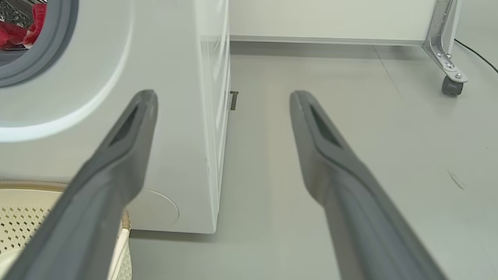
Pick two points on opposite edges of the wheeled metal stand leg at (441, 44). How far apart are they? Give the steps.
Real span: about 25.5 cm
Edge pixels: (435, 5), (450, 96)
Apparent span = sqrt((450 - 435)^2 + (96 - 5)^2) = 92 px
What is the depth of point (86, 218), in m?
0.068
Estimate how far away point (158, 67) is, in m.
0.378
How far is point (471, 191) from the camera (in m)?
0.622
